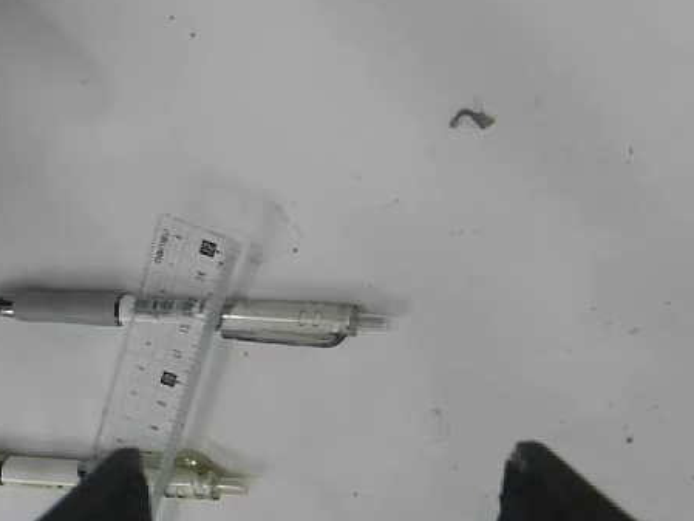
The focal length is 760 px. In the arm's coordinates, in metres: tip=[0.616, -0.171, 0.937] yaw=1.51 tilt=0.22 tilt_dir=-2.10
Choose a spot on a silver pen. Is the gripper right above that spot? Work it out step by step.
Silver pen: at (278, 322)
Going straight down, the gripper lands at: (394, 246)
Offset right in the image ≈ -0.038 m
Offset up in the image ≈ -0.026 m
Image right, in the arm's axes = (cos(yaw), sin(yaw)) = (cos(1.51), sin(1.51)) = (0.061, 0.998)
Image up, in the arm's axes = (-sin(yaw), cos(yaw)) = (-0.998, 0.061)
Move = offset right × image right + offset up × image up = -0.038 × (0.061, 0.998) + (-0.026) × (-0.998, 0.061) = (0.024, -0.040) m
Target = tip + move = (0.616, -0.171) + (0.024, -0.040) = (0.640, -0.211) m
Length of the move = √(0.024² + (-0.040)²) = 0.047 m
Lined up (within 0.02 m)? 0.047 ≥ 0.02, so no
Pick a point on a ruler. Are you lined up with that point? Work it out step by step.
Ruler: at (192, 260)
Going straight down, the gripper lands at: (394, 246)
Offset right in the image ≈ -0.072 m
Offset up in the image ≈ -0.008 m
Image right, in the arm's axes = (cos(yaw), sin(yaw)) = (cos(1.51), sin(1.51)) = (0.061, 0.998)
Image up, in the arm's axes = (-sin(yaw), cos(yaw)) = (-0.998, 0.061)
Move = offset right × image right + offset up × image up = -0.072 × (0.061, 0.998) + (-0.008) × (-0.998, 0.061) = (0.004, -0.072) m
Target = tip + move = (0.616, -0.171) + (0.004, -0.072) = (0.620, -0.243) m
Length of the move = √(0.004² + (-0.072)²) = 0.072 m
Lined up (within 0.02 m)? 0.072 ≥ 0.02, so no
